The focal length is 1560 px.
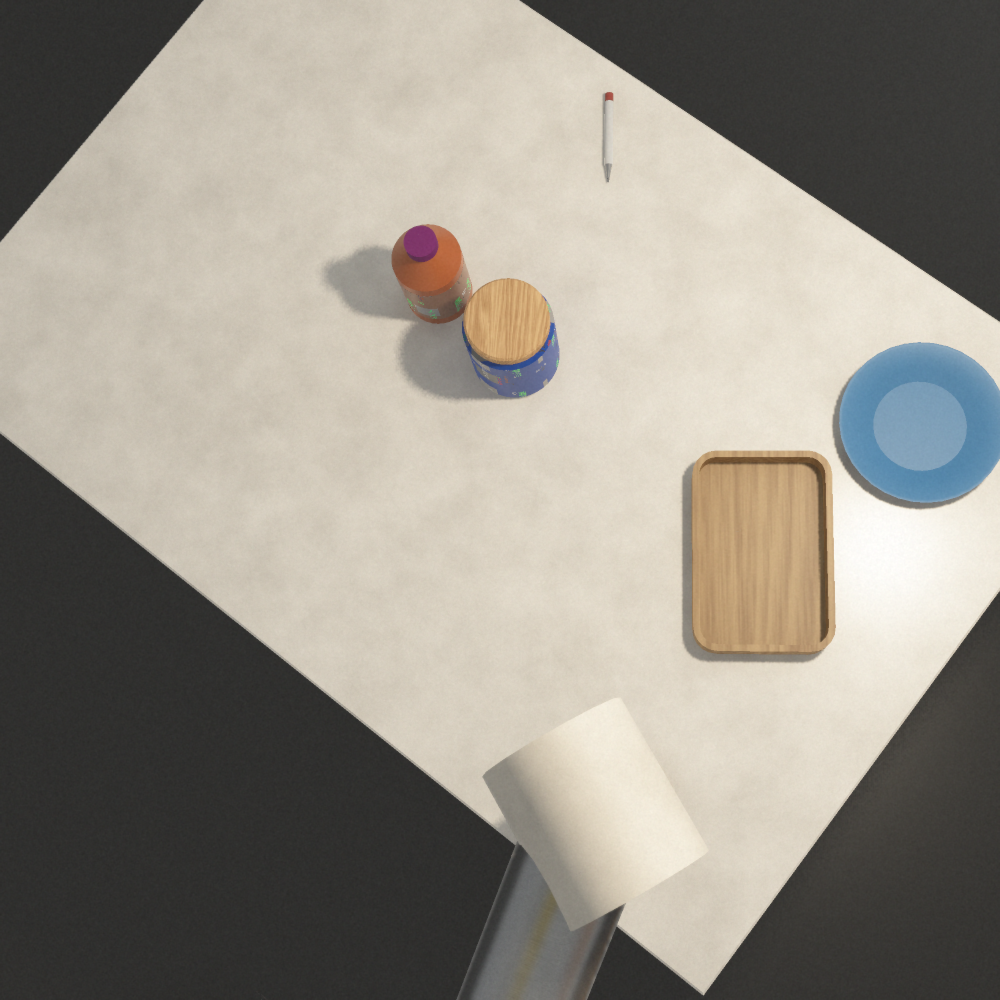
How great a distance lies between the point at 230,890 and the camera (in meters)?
2.374

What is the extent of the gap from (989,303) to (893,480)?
1.126 metres

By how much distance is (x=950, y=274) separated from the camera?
246.5 centimetres

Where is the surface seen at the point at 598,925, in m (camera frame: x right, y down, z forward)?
(0.062, 0.270, 0.986)

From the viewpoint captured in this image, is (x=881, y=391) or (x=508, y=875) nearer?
(x=508, y=875)

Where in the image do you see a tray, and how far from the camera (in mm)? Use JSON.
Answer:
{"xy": [763, 552], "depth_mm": 1450}

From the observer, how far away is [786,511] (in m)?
1.455

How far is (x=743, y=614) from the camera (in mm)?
1440

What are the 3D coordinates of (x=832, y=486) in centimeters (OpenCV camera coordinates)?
(30.6, -1.2, 143.3)

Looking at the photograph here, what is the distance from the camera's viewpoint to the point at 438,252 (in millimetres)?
1410

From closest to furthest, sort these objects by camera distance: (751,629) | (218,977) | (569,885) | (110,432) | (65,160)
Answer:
(569,885) → (751,629) → (110,432) → (218,977) → (65,160)

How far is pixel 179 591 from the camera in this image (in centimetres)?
247.3

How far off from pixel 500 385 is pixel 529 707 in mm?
302

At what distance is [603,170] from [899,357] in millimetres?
343

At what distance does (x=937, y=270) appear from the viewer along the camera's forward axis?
2.468 m

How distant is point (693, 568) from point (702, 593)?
1.26 inches

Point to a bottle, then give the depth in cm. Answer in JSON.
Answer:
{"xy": [432, 273], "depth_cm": 141.7}

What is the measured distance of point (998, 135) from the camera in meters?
2.503

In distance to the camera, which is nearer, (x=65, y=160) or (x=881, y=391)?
(x=881, y=391)
